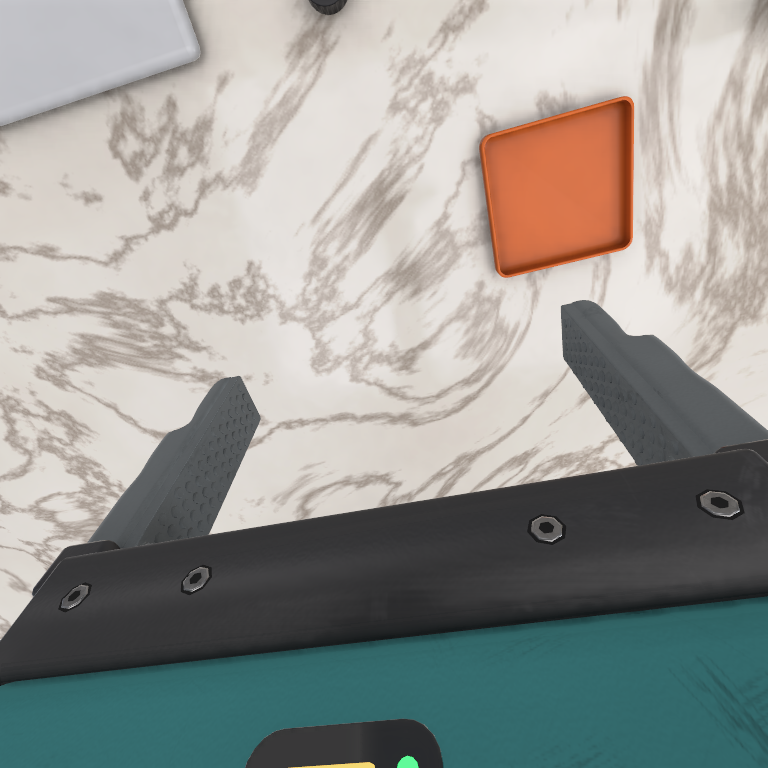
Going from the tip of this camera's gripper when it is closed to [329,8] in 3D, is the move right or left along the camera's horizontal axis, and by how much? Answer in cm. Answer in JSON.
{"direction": "left", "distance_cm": 4.8}

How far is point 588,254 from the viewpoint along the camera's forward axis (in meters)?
0.43

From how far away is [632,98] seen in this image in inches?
14.99

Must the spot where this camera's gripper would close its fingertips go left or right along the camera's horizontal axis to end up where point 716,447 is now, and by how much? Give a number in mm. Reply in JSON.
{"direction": "right", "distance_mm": 53}

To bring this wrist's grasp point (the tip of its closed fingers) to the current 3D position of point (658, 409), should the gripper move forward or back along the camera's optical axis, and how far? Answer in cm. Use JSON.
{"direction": "back", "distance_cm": 6.4}

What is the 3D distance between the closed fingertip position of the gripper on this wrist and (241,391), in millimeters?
56

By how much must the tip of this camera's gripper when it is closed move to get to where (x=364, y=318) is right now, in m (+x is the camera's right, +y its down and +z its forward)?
(-0.026, -0.066, 0.328)

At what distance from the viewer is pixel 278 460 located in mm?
575

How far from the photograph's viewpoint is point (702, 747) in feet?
0.12

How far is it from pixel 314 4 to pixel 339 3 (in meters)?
0.02

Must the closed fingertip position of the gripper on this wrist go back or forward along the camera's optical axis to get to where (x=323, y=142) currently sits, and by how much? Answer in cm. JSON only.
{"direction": "forward", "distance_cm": 24.9}

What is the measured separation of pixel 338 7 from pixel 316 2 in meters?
0.02

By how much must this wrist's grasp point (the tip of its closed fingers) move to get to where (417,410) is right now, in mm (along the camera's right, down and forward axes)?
(36, 39, 381)

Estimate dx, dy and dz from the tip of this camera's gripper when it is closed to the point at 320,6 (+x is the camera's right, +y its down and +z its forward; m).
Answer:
(-0.054, -0.289, 0.187)

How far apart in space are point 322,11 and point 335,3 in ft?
0.06

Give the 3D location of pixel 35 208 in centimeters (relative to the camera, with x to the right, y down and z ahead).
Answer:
(-34.8, -17.5, 43.4)

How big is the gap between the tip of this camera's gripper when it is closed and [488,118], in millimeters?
344

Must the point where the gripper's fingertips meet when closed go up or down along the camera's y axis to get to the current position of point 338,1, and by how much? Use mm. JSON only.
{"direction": "up", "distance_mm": 291}

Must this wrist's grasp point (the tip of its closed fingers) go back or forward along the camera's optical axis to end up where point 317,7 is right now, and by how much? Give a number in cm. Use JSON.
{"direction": "forward", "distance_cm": 19.0}

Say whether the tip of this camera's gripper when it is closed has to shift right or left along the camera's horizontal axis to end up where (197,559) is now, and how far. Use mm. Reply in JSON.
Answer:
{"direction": "left", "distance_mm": 34}
